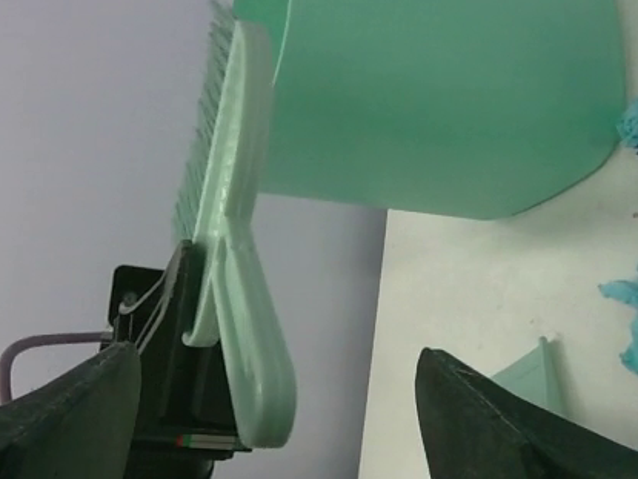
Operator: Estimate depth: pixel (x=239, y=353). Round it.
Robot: 14 cm
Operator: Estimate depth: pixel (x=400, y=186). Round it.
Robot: 46 cm
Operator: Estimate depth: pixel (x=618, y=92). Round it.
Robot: 44 cm
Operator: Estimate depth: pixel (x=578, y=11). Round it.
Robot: 44 cm
